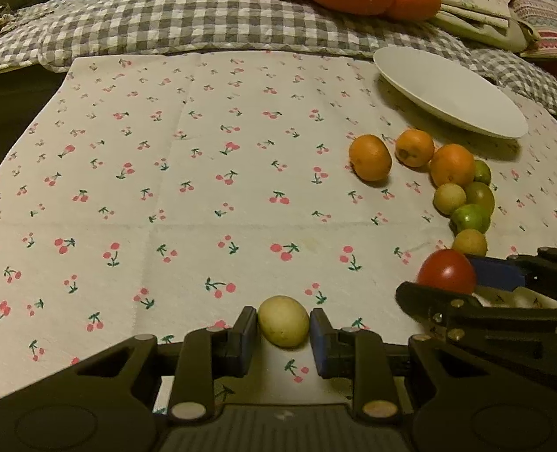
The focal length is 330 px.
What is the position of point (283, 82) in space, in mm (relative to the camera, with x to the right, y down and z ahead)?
(5, -161, 340)

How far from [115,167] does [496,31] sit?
2.468 ft

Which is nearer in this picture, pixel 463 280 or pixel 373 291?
pixel 463 280

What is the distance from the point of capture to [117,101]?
11.96 inches

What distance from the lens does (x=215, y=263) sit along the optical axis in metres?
0.19

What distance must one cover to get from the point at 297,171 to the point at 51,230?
19.4cm

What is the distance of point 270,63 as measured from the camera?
0.38 m

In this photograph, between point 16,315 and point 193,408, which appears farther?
point 16,315

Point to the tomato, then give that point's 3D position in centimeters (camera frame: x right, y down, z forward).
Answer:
(447, 270), at (9.8, 2.5, 16.9)

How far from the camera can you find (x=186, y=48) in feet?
1.22

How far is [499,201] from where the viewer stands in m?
0.26

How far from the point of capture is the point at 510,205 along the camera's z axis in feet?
0.84

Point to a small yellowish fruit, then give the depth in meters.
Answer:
(283, 320), 0.151 meters

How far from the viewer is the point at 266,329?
155mm

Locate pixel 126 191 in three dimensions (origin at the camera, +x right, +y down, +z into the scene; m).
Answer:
(-0.113, -0.027, 0.223)

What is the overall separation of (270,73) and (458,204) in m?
0.26

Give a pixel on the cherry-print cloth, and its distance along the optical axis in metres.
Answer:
(200, 189), 0.231 metres

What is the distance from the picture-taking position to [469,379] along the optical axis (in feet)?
0.20

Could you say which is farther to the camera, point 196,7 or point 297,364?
point 196,7

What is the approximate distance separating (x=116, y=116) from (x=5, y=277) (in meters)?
0.19
